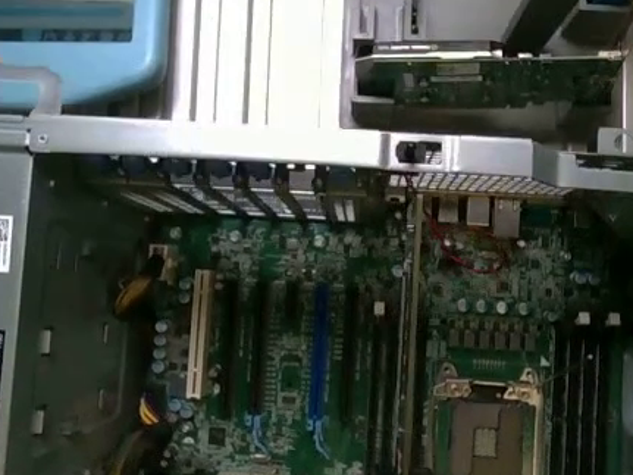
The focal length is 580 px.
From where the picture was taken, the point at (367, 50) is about 36.3 cm away.
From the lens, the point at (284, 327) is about 40.1 cm away.
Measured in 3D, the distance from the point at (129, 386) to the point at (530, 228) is 29.2 cm.
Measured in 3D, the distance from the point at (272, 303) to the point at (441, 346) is 12.0 cm.
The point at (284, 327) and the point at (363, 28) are 22.1 cm apart.
